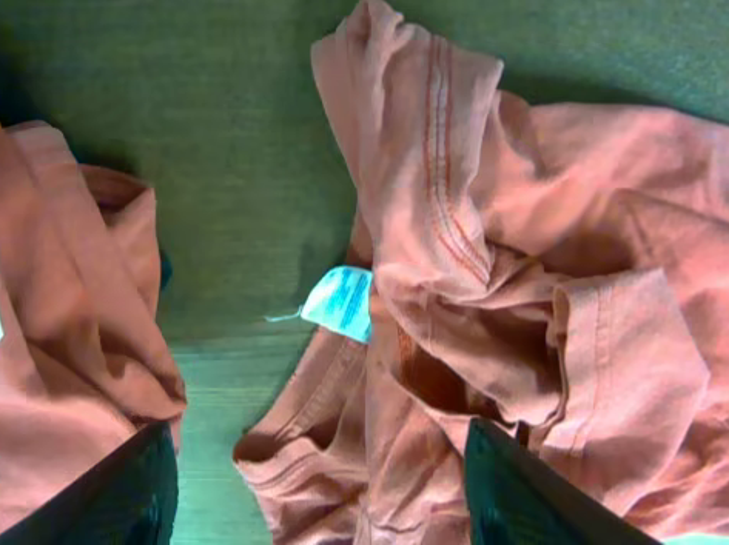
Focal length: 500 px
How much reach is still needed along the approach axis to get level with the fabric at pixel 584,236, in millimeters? 124 mm
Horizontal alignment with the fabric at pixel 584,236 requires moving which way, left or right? right
